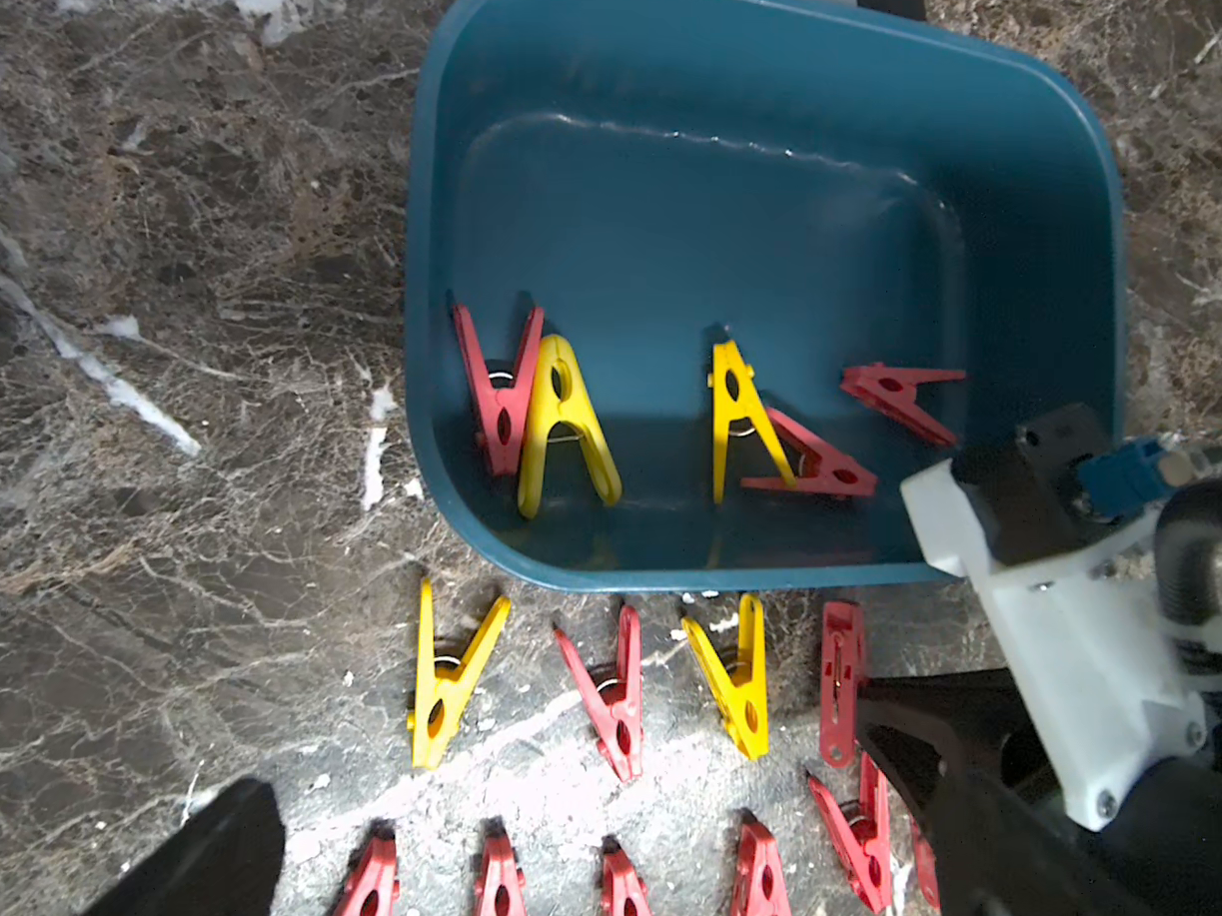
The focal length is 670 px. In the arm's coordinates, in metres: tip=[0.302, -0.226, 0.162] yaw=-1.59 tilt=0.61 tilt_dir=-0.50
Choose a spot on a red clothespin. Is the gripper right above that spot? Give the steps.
Red clothespin: pixel (365, 912)
Going straight down, the gripper lands at: (469, 607)
Error right in the picture ≈ -0.032 m
Error up in the picture ≈ -0.089 m
Picture right, in the arm's axes = (cos(yaw), sin(yaw)) = (cos(-1.59), sin(-1.59)) = (-0.019, -1.000)
Picture up, in the arm's axes = (-sin(yaw), cos(yaw)) = (1.000, -0.019)
Move = error right × picture right + error up × picture up = -0.032 × (-0.019, -1.000) + (-0.089) × (1.000, -0.019) = (-0.088, 0.034) m
Target = tip + move = (0.302, -0.226) + (-0.088, 0.034) = (0.214, -0.192) m
Length of the move = √((-0.088)² + 0.034²) = 0.094 m
Lined up (within 0.02 m)? 0.094 ≥ 0.02, so no
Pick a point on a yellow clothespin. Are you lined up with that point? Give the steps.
Yellow clothespin: pixel (445, 692)
Going straight down, the gripper lands at: (469, 607)
Error right in the picture ≈ -0.009 m
Error up in the picture ≈ -0.023 m
Picture right, in the arm's axes = (cos(yaw), sin(yaw)) = (cos(-1.59), sin(-1.59)) = (-0.019, -1.000)
Picture up, in the arm's axes = (-sin(yaw), cos(yaw)) = (1.000, -0.019)
Move = error right × picture right + error up × picture up = -0.009 × (-0.019, -1.000) + (-0.023) × (1.000, -0.019) = (-0.023, 0.009) m
Target = tip + move = (0.302, -0.226) + (-0.023, 0.009) = (0.279, -0.217) m
Length of the move = √((-0.023)² + 0.009²) = 0.025 m
Lined up (within 0.02 m)? 0.025 ≥ 0.02, so no
